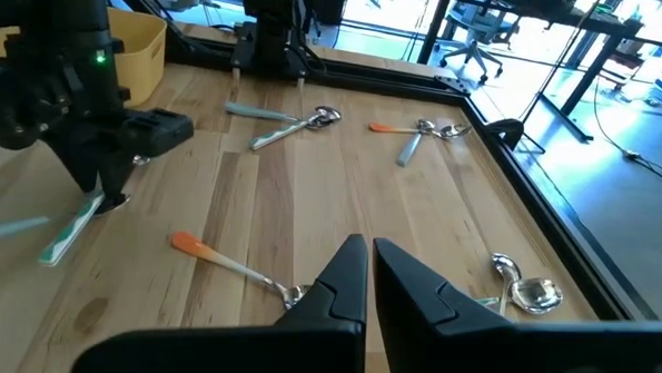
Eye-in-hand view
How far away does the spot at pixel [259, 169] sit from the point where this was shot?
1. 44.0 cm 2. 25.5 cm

1.

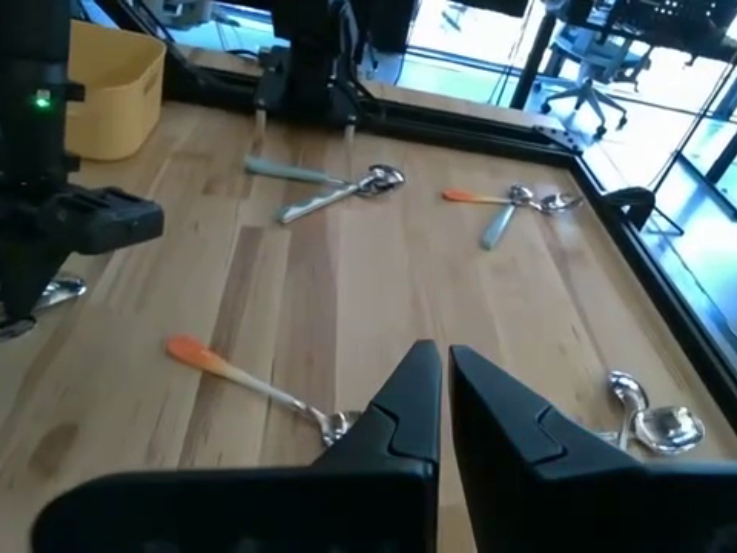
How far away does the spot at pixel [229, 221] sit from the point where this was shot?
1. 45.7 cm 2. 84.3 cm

1.

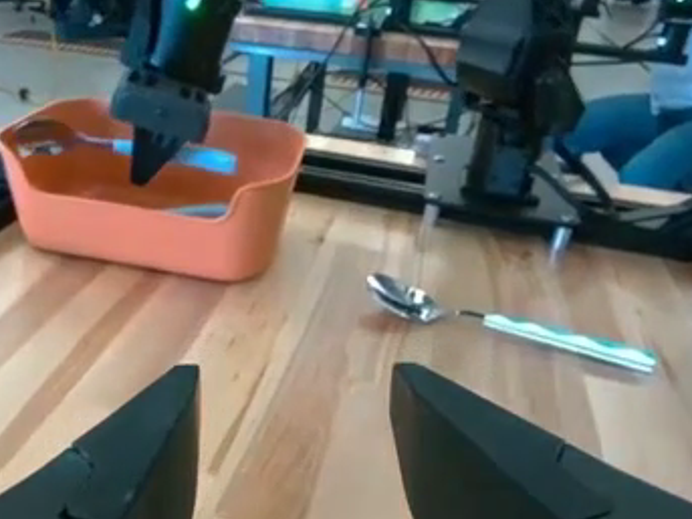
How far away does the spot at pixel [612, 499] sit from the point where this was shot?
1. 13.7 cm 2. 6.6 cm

2.

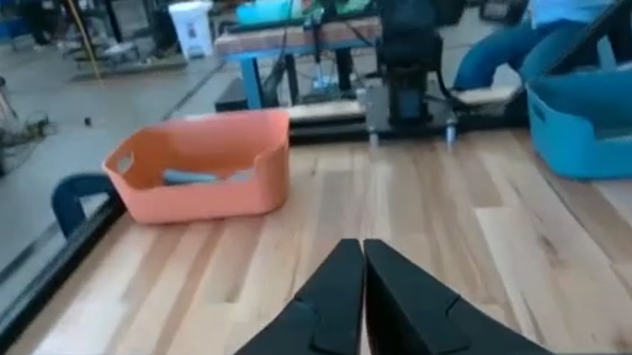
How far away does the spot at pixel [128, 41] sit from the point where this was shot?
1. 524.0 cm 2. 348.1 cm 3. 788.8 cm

1.

